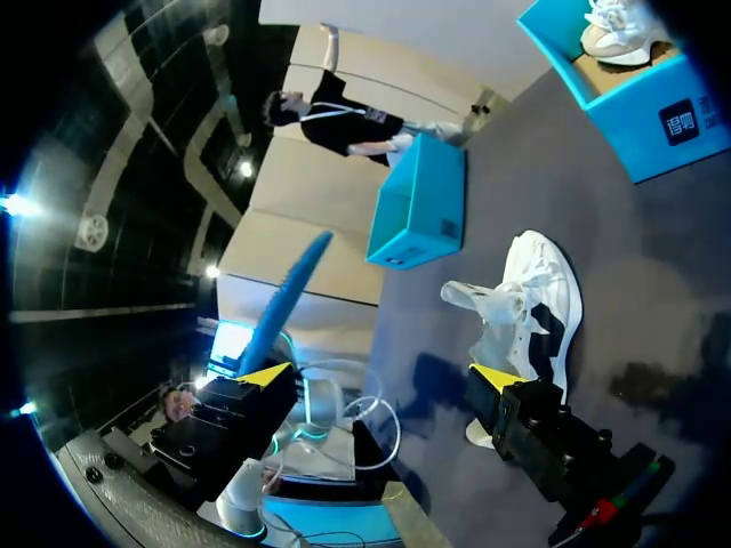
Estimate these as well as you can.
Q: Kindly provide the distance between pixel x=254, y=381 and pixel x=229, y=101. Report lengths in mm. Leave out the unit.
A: 5355
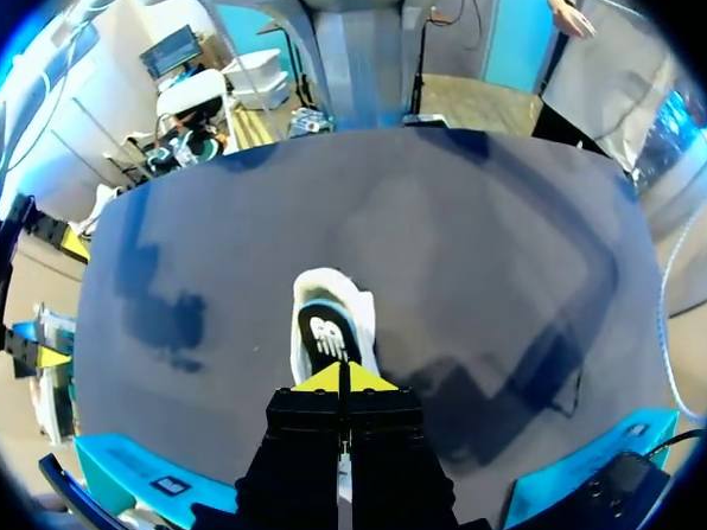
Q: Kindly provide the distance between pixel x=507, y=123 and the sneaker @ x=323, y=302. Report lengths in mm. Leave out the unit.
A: 2034
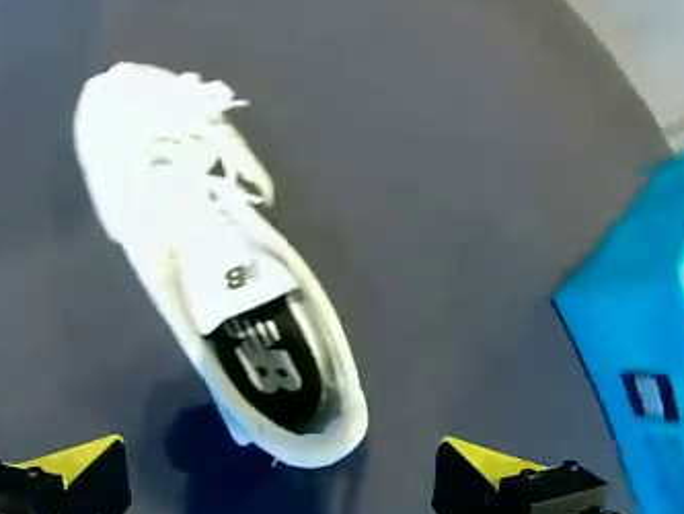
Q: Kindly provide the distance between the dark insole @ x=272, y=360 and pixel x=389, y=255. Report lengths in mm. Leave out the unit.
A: 120
